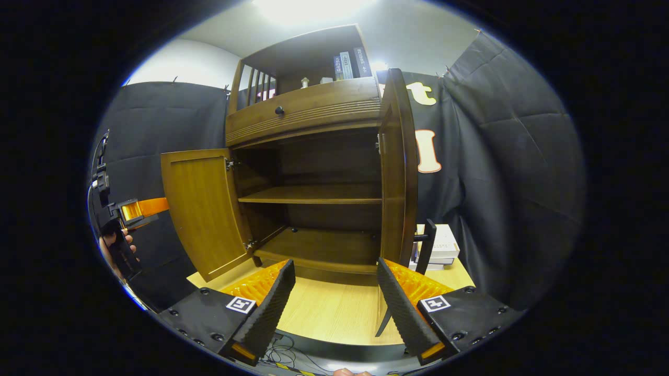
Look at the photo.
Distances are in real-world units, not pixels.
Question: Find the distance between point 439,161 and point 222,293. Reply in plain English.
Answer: Point 222,293 lies at a distance from point 439,161 of about 44.1 in.

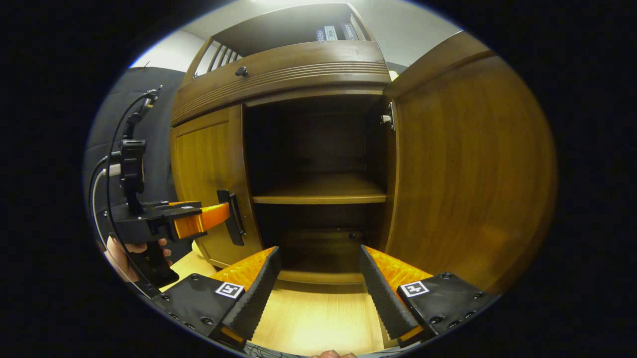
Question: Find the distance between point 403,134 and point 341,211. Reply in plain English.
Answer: Point 341,211 lies at a distance from point 403,134 of about 20.1 in.

